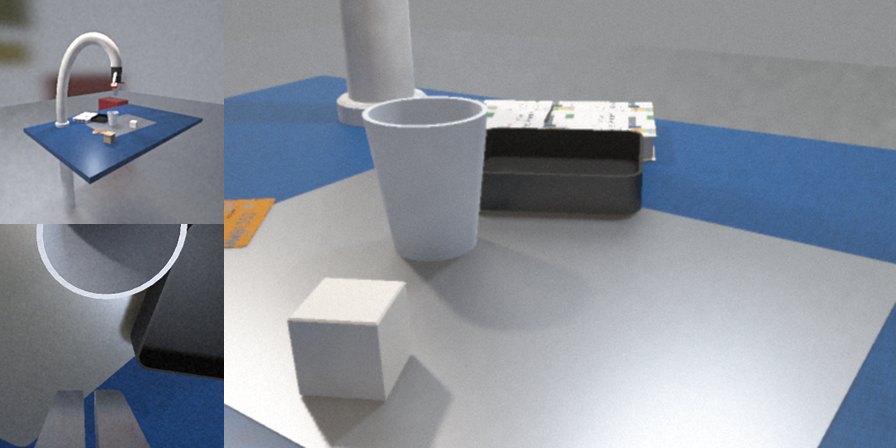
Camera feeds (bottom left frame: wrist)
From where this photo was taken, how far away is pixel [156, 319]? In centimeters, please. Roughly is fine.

32

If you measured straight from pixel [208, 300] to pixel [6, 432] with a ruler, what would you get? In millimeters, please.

238

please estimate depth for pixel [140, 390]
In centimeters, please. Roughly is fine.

38

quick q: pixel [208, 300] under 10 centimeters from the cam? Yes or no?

no

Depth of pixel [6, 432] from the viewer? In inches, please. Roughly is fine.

15

